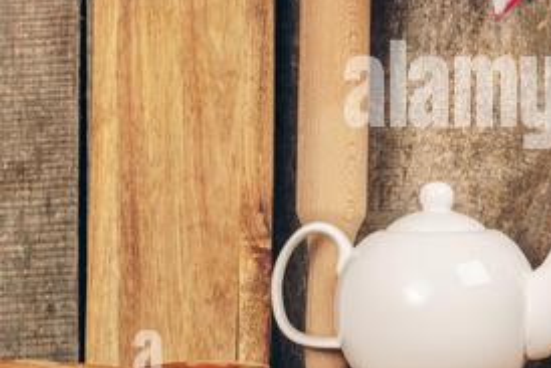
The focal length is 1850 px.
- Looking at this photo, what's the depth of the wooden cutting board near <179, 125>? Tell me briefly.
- Maybe 1.36 metres.
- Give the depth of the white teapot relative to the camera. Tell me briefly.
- About 1.22 metres.
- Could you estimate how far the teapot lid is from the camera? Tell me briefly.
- The camera is 1.28 metres from the teapot lid.
